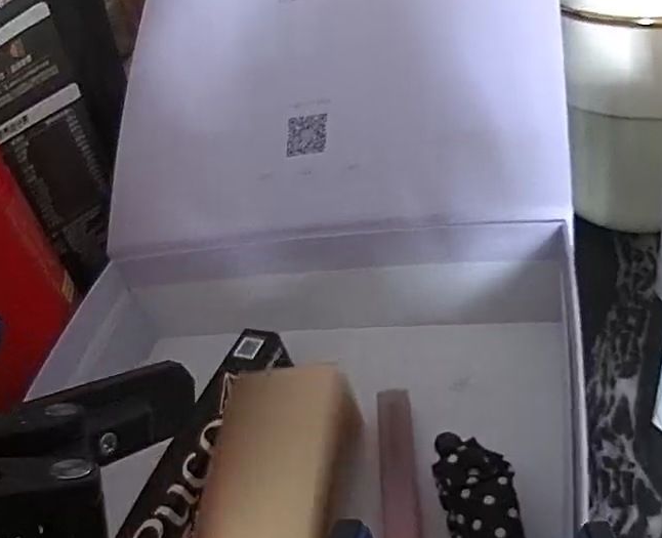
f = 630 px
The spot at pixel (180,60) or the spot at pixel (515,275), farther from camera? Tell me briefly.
The spot at pixel (180,60) lies farther out.
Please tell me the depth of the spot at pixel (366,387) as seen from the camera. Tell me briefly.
Its depth is about 270 mm.
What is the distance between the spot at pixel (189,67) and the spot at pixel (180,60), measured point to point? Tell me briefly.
Best guess: 8 mm.
